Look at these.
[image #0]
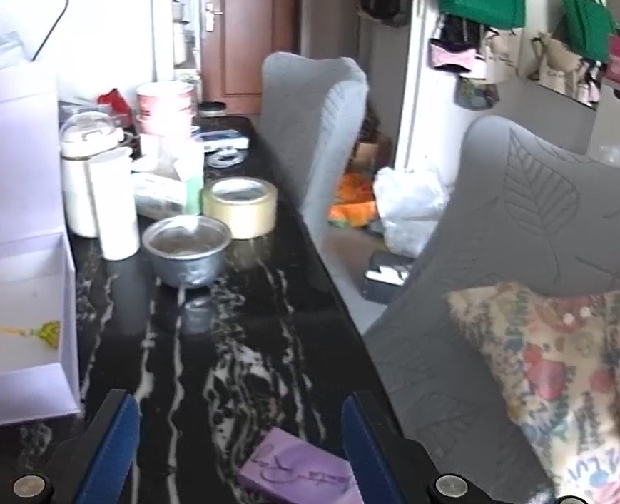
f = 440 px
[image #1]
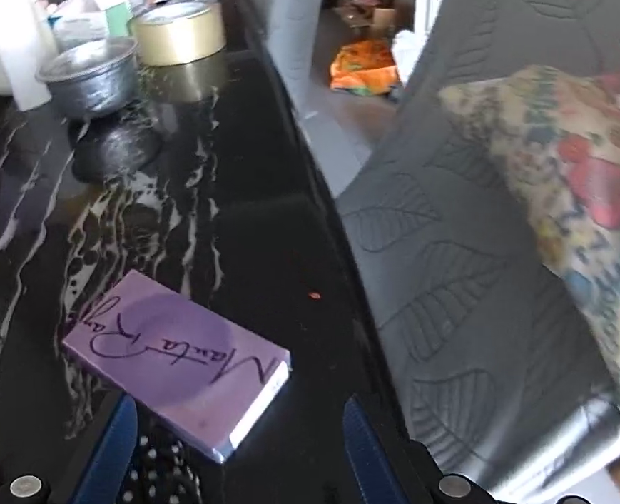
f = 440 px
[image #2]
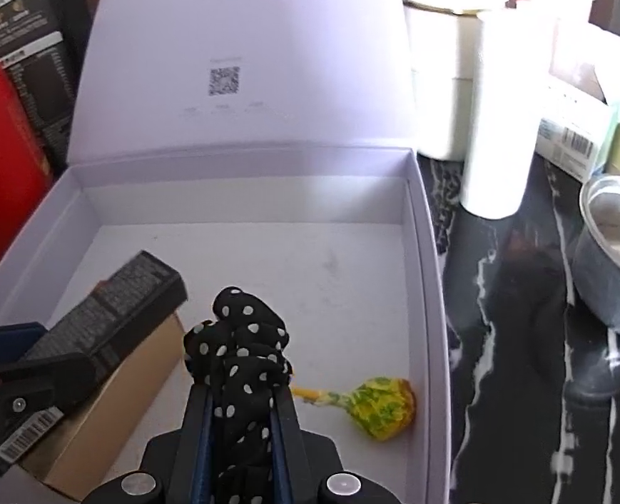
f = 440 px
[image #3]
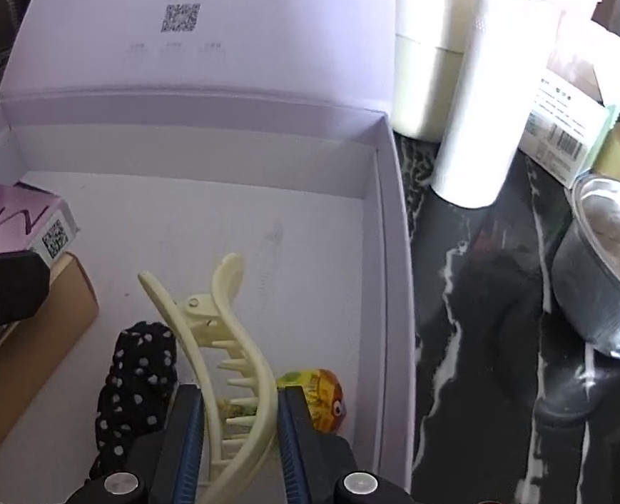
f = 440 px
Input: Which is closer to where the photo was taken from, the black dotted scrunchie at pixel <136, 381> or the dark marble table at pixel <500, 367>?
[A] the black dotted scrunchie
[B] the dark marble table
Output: A
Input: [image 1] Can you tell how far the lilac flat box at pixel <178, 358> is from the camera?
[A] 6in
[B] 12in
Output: A
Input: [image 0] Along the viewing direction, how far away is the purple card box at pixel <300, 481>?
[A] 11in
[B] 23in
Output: A
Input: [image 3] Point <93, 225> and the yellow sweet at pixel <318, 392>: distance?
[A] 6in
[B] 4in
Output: A
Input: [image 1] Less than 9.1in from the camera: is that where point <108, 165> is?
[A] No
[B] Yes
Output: A
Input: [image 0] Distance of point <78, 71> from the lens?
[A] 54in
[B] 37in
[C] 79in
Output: B
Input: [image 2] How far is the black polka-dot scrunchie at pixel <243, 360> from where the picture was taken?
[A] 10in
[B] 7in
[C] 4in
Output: C
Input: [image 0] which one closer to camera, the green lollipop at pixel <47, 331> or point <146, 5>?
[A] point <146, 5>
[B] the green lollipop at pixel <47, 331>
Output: B
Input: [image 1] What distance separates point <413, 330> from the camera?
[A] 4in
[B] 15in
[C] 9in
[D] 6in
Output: B
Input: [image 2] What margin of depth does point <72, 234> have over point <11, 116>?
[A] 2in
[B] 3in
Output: A
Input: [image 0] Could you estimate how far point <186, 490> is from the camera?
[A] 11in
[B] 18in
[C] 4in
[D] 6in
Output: A
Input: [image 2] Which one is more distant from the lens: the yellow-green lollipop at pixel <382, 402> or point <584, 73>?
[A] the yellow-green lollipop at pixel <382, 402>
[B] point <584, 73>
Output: B
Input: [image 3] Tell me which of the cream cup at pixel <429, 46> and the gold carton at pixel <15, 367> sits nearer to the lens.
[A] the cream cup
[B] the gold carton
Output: B
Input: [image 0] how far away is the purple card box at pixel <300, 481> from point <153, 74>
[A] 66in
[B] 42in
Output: B
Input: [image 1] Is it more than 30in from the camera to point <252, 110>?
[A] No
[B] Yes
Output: A
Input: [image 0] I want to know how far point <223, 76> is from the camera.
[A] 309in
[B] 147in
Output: B
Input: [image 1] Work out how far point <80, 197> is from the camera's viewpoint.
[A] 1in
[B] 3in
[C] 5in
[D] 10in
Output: D
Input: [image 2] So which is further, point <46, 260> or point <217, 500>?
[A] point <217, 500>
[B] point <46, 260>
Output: B
